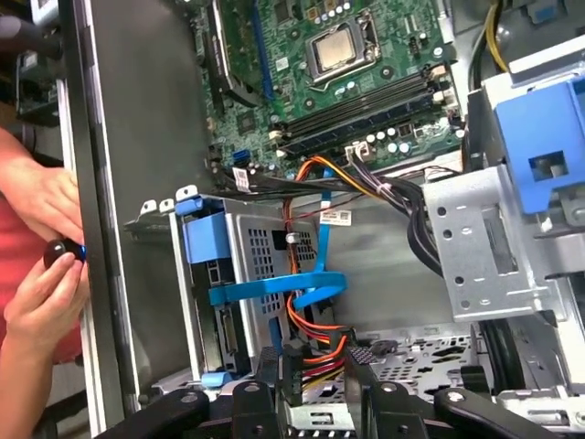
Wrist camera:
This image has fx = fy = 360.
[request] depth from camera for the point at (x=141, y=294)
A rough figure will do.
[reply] roughly 27 centimeters
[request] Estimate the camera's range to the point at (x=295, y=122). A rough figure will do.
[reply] roughly 35 centimeters
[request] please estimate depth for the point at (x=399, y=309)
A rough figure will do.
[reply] roughly 33 centimeters
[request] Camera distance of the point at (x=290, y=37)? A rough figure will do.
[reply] roughly 37 centimeters
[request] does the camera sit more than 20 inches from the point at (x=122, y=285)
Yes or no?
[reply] no
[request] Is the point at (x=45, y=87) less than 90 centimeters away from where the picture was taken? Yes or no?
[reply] no
